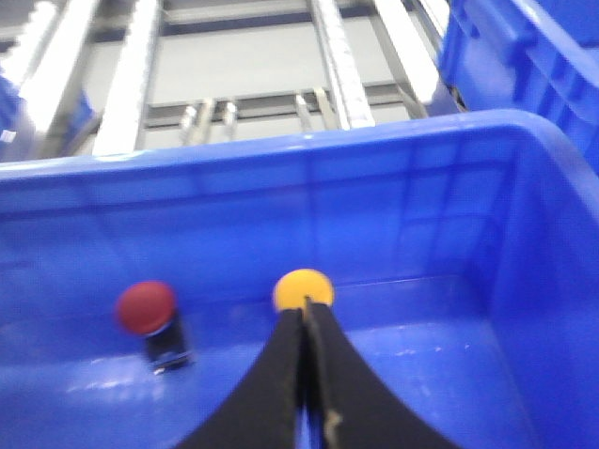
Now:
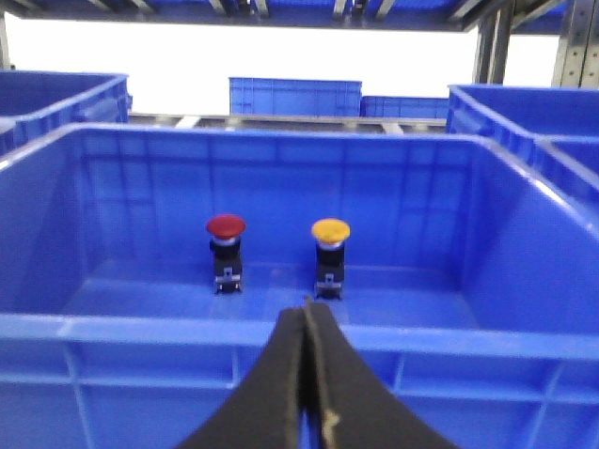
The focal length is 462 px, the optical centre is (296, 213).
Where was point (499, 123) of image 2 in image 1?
[554, 45]
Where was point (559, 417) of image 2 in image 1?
out of view
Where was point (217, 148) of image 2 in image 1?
[99, 191]
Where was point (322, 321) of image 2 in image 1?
on the gripper
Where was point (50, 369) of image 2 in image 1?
out of view
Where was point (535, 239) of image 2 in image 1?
out of view
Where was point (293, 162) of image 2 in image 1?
[229, 191]
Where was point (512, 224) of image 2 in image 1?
[593, 320]
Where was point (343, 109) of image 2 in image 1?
out of view
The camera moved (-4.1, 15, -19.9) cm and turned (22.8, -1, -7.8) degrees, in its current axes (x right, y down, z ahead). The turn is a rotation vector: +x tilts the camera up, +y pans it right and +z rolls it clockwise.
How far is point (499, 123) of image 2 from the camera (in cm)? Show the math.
In image 1: (554, 45)
Lens distortion: small
Corrected for the turn = (554, 45) rotated by (-22.8, 1, 7.8) degrees = (560, 270)
Shift in y = 270 - 123 = 147 px
Pixels from centre = 270 - 213 = 57 px
Depth = (focal length * move down - pixels from centre * move ahead) / shift = (462 * 15 - 57 * (-19.9)) / 147 = (6930 - (-1134.3)) / 147 = 8064.3 / 147 = 54.9 cm
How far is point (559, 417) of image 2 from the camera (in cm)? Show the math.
In image 1: out of view, so can't triangulate
Estimated depth ~ 20.8 cm
